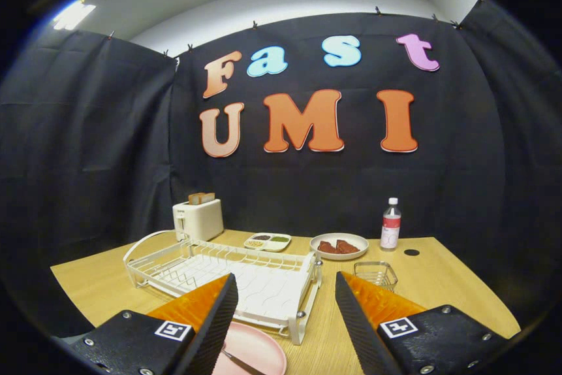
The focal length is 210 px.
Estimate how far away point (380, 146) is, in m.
0.756
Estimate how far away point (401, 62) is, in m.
0.658
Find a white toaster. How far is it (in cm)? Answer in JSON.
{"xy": [198, 218], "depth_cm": 71.2}
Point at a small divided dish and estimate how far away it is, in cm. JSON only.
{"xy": [267, 242], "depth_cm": 74.7}
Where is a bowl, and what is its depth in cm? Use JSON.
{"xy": [339, 245], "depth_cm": 66.9}
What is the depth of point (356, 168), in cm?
80.1
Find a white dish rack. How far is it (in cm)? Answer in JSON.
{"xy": [224, 268], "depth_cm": 52.1}
